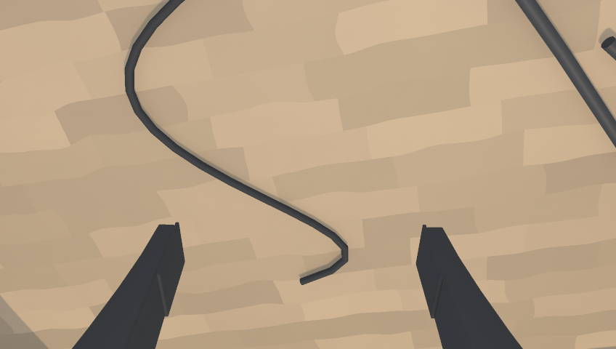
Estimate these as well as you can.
camera distance: the surface at [402, 5] less than the surface at [25, 259]? Write 1 for yes and 0 for no. 1
From the surface at [25, 259], how far is the surface at [311, 192]? 0.190 m
Find the depth of the surface at [577, 337]. 0.322 m
How far off is the surface at [78, 247] from the surface at [402, 5]? 0.236 m
